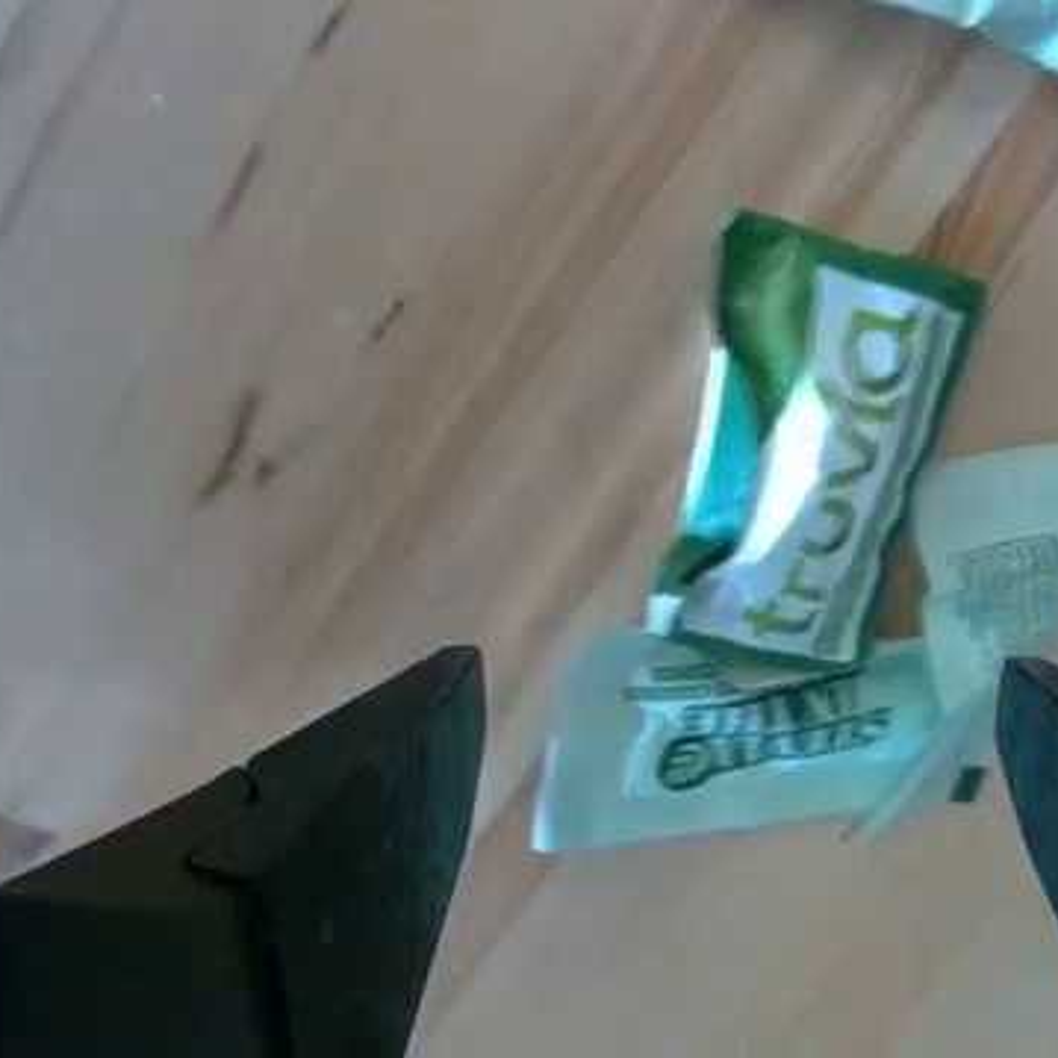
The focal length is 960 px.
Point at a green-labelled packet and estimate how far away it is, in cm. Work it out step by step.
Position in the image: (844, 319)
Edges: (749, 649), (858, 248)
Apparent size = √((858 - 749)² + (649 - 248)²) = 416 px
Actual size ≈ 5.1 cm
Distance from the camera = focal length · actual size / apparent size = 960 · 5.1 / 416 = 11.8 cm
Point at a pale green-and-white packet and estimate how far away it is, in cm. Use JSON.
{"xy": [1021, 511], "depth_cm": 13.2}
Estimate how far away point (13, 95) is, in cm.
8.3
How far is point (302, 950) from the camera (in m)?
0.07
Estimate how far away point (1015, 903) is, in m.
0.17
